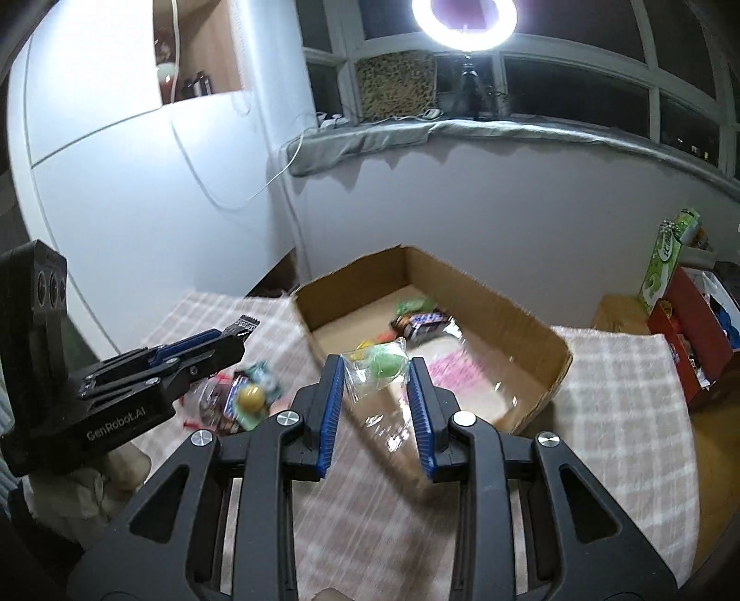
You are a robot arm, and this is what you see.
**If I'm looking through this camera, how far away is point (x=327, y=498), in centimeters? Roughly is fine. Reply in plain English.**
Point (x=327, y=498) sits 18 cm from the camera.

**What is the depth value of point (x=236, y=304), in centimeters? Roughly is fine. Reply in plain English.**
Point (x=236, y=304) appears at a camera distance of 43 cm.

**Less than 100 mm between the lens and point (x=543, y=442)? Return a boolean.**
True

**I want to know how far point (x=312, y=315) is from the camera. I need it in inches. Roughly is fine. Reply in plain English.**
Point (x=312, y=315) has a depth from the camera of 14 in.

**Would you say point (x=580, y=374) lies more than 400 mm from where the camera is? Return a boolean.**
False

